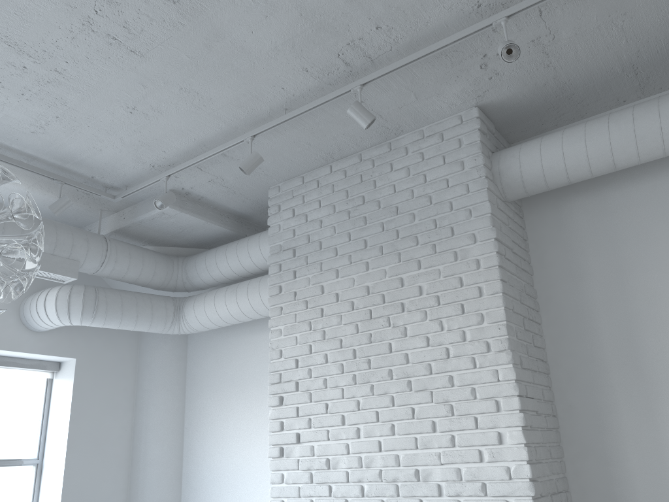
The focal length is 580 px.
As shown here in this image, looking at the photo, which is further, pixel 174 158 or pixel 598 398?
pixel 174 158

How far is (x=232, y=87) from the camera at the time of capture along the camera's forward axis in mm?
3168

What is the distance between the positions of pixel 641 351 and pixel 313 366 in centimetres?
187

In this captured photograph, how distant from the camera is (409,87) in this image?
323 centimetres

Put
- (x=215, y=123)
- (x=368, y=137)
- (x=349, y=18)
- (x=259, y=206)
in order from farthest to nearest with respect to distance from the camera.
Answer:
(x=259, y=206) → (x=368, y=137) → (x=215, y=123) → (x=349, y=18)

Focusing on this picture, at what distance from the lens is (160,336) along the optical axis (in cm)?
524

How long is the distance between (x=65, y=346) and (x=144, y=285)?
2.65 ft

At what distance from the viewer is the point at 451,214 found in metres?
3.33

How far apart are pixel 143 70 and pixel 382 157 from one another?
153cm

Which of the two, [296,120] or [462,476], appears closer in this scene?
[462,476]

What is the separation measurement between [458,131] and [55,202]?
2.65 metres

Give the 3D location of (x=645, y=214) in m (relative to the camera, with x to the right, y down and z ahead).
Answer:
(1.76, -0.21, 3.27)

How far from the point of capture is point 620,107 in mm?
3507

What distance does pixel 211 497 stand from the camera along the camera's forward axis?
4.68 meters

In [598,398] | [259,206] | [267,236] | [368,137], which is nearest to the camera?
[598,398]

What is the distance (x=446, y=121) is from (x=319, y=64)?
0.93 metres

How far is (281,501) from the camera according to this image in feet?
11.6

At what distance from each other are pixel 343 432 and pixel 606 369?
4.97 ft

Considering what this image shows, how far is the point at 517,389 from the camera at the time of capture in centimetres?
287

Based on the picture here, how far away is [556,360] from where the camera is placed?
3.36 meters

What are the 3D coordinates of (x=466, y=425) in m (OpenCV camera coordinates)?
(0.68, 0.89, 2.98)

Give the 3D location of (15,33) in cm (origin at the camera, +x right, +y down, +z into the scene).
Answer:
(-149, -101, 271)

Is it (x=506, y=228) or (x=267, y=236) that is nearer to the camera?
(x=506, y=228)
